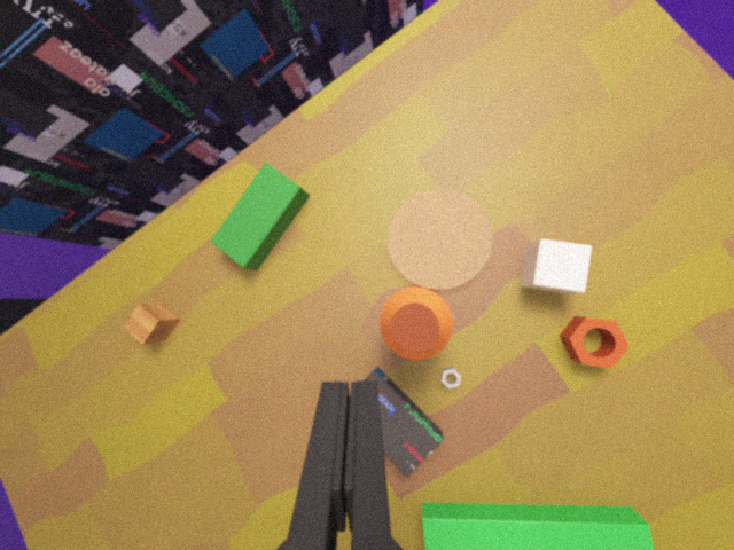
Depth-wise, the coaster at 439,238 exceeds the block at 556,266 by five centimetres.
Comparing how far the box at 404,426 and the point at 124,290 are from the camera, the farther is the point at 124,290.
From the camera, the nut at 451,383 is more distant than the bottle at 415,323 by ten centimetres.
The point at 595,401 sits twenty-seven centimetres from the camera.
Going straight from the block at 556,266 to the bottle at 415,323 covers fourteen centimetres.
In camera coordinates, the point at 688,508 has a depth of twenty-five centimetres.
